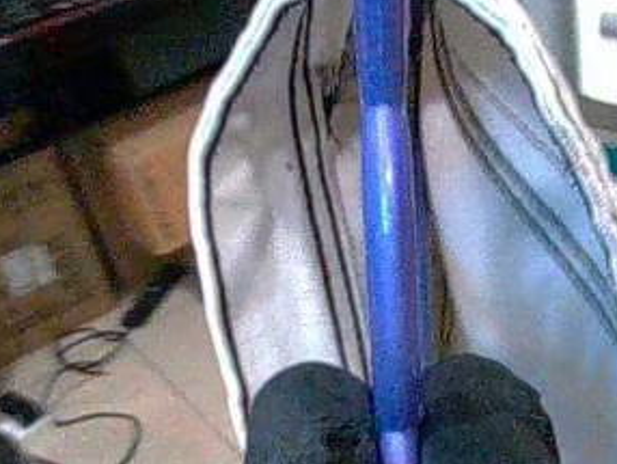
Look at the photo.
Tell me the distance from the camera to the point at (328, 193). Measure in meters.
0.150 metres
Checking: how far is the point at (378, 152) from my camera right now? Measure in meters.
0.090 metres
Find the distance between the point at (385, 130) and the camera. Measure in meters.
0.090 metres
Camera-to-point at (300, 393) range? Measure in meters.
0.087 metres
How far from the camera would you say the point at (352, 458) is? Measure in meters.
0.076 metres
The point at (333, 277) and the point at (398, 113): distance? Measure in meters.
0.066 metres
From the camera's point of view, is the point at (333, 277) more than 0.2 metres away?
No
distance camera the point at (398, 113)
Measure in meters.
0.091 metres
